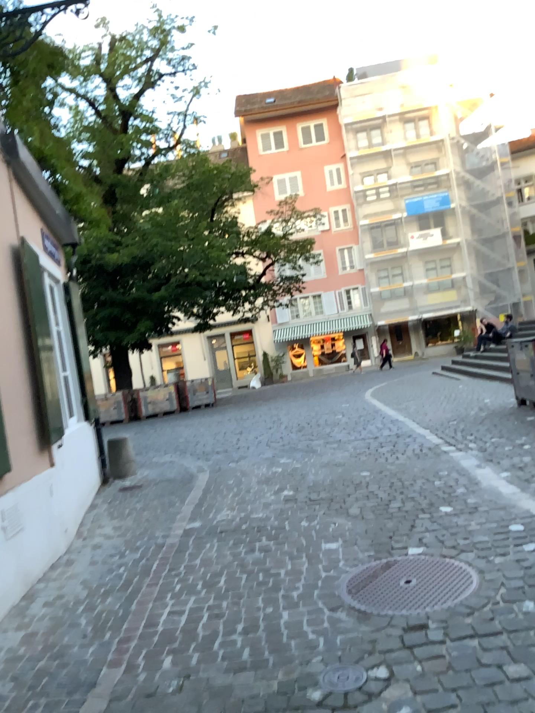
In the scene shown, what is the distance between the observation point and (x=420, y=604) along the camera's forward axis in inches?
110

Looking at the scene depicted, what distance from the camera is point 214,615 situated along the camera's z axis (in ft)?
9.82

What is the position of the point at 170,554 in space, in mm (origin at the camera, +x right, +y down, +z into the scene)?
(-646, 1381, 3977)

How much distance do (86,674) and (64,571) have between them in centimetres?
136

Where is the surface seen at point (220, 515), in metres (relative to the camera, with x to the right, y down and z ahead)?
(-0.36, 1.31, 4.66)

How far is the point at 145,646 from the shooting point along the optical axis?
9.17 ft

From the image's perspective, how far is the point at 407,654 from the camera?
2.40 meters

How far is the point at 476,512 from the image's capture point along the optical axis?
3.97m

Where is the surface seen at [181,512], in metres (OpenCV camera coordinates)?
(-0.70, 1.35, 4.89)

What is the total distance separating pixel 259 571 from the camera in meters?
3.46

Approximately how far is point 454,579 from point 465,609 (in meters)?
0.32

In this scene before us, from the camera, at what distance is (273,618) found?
2867 mm

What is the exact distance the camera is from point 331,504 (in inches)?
180

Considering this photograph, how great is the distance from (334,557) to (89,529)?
7.11ft

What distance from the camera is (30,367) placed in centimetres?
428
